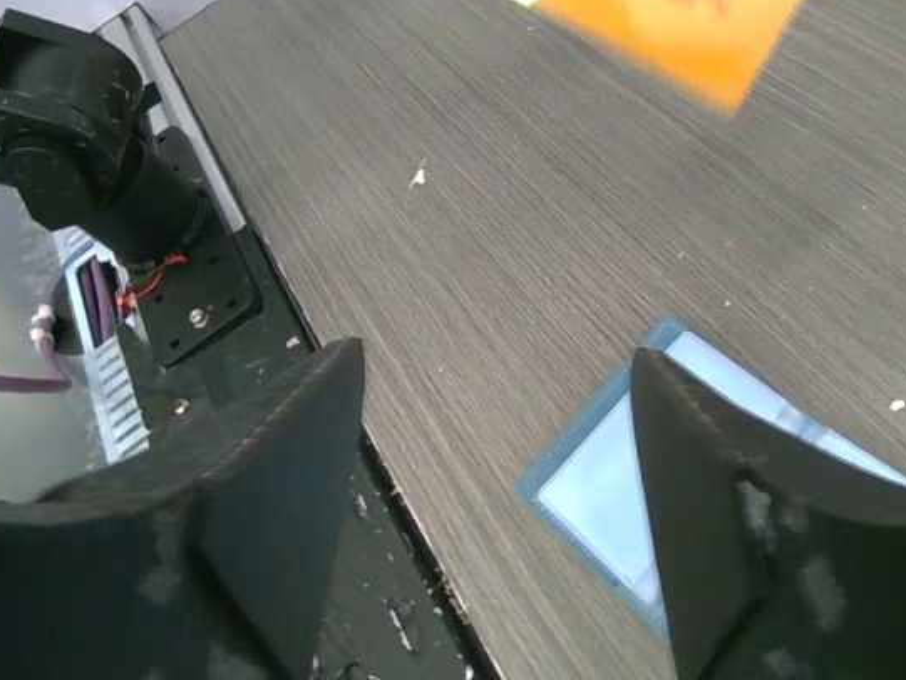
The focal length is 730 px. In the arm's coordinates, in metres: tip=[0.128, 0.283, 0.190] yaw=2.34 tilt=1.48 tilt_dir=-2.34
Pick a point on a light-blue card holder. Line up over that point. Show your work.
Light-blue card holder: at (581, 488)
Where the gripper would land: (643, 557)
Offset right in the image ≈ -0.019 m
Offset up in the image ≈ 0.023 m
Image right, in the arm's axes = (cos(yaw), sin(yaw)) = (cos(2.34), sin(2.34)) = (-0.696, 0.718)
Image up, in the arm's axes = (-sin(yaw), cos(yaw)) = (-0.718, -0.696)
Move = offset right · image right + offset up · image up = -0.019 · (-0.696, 0.718) + 0.023 · (-0.718, -0.696) = (-0.003, -0.030) m
New position = tip + move = (0.128, 0.283) + (-0.003, -0.030) = (0.125, 0.253) m
Length of the move = √((-0.003)² + (-0.030)²) = 0.030 m
Lined up before the move (within 0.02 m)? 0.030 ≥ 0.02, so no
